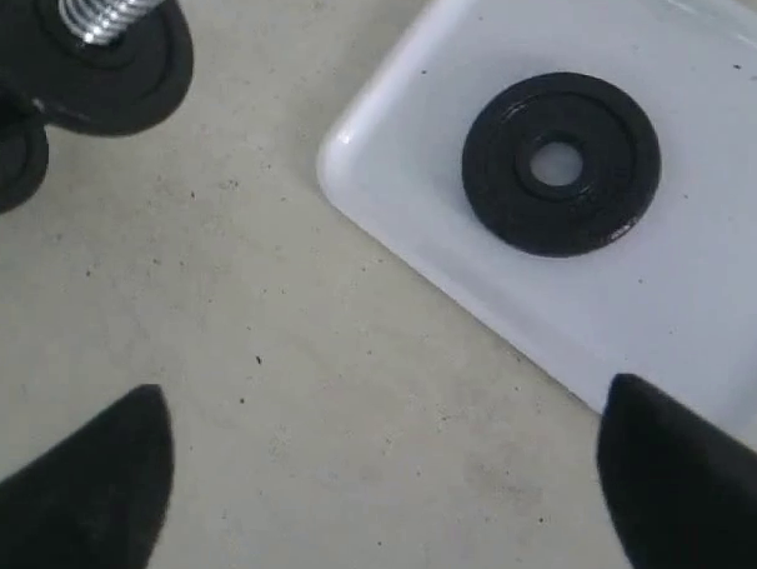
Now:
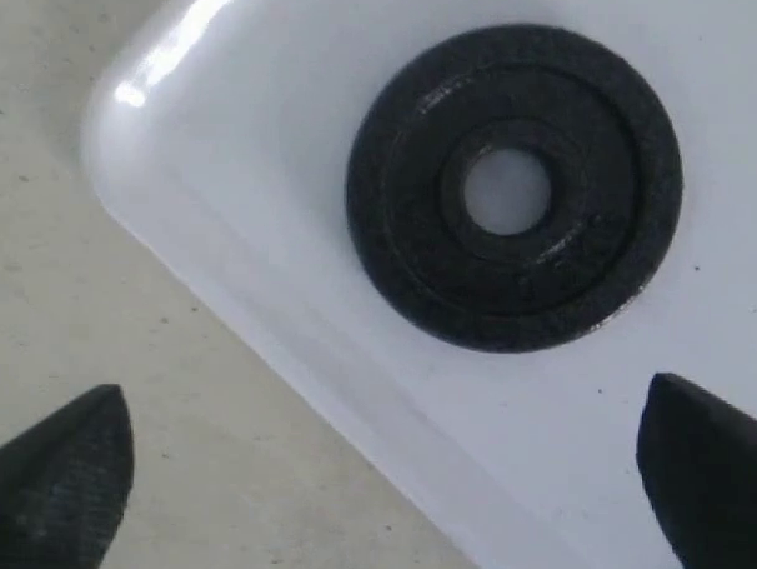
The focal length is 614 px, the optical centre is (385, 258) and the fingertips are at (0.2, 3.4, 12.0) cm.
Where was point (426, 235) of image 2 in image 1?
[510, 190]
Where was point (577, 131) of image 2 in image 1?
[592, 125]
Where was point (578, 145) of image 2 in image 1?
[594, 132]
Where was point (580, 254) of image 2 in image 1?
[603, 192]
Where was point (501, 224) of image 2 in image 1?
[555, 180]
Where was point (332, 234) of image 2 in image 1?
[455, 197]
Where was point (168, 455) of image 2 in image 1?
[371, 352]
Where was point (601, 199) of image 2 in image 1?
[611, 160]
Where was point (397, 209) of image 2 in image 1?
[491, 178]
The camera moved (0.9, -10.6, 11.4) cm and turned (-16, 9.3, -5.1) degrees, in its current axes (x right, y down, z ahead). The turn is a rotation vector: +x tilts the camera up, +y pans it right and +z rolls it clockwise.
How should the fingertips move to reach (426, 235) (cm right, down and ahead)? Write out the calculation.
In image 1: (510, 190)
Lens distortion: small
With the camera's turn undone = (510, 190) rotated by (16, -9.3, 5.1) degrees = (427, 17)
Parallax in y = 17 - 235 = -218 px
Pixels from centre = 17 - 258 = -241 px
Depth = (focal length * move down - pixels from centre * move ahead) / parallax = (614 * (-10.6) - (-241) * 11.4) / (-218) = (-6508.4 - (-2747.4)) / (-218) = -3761 / (-218) = 17.3 cm
Right of the camera = (x - centre x) * depth / focal length = (426 - 385) * 17.3 / 614 = 1.2 cm
Down from the camera = (y - centre y) * depth / focal length = (235 - 258) * 17.3 / 614 = -0.6 cm
From the fingertips = (right, down, depth) - fingertips = (1.2, -0.6, 17.3) - (0.2, 3.4, 12.0) = (1.0, -4.0, 5.3) cm
Between the fingers? no
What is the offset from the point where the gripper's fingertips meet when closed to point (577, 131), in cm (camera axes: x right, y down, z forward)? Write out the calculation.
In image 1: (592, 125)
Lens distortion: small
With the camera's turn undone = (592, 125) rotated by (16, -9.3, 5.1) degrees = (520, -44)
Parallax in y = -44 - 131 = -175 px
Pixels from centre = -44 - 258 = -302 px
Depth = (focal length * move down - pixels from centre * move ahead) / parallax = (614 * (-10.6) - (-302) * 11.4) / (-175) = (-6508.4 - (-3442.8)) / (-175) = -3065.6 / (-175) = 17.5 cm
Right of the camera = (x - centre x) * depth / focal length = (577 - 385) * 17.5 / 614 = 5.5 cm
Down from the camera = (y - centre y) * depth / focal length = (131 - 258) * 17.5 / 614 = -3.6 cm
From the fingertips = (right, down, depth) - fingertips = (5.5, -3.6, 17.5) - (0.2, 3.4, 12.0) = (5.3, -7.0, 5.5) cm
Between the fingers? no
